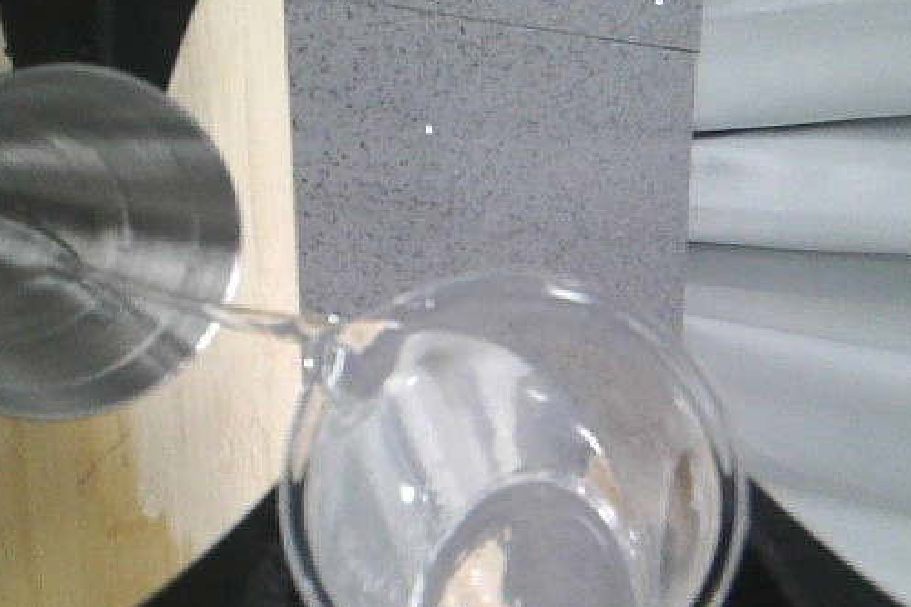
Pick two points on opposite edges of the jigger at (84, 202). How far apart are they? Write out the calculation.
Actual span ≈ 4.6 cm
Opposite edges: (84, 66), (84, 414)
Span in pixels = 414 - 66 = 348 px
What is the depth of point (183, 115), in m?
0.127
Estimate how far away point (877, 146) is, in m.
0.506
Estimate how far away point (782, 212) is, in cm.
53.0
